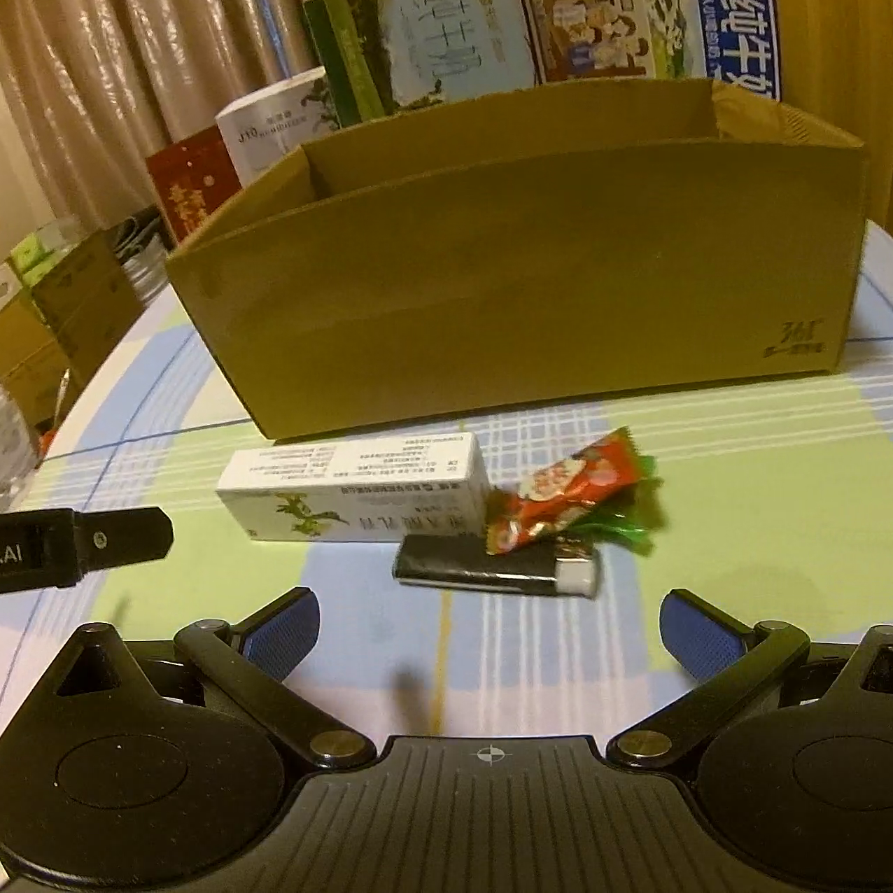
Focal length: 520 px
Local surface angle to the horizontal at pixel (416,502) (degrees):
82
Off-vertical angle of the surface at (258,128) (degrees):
0
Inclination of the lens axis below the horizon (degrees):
43
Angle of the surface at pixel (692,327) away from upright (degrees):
2
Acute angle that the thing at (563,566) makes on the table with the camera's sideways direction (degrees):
14
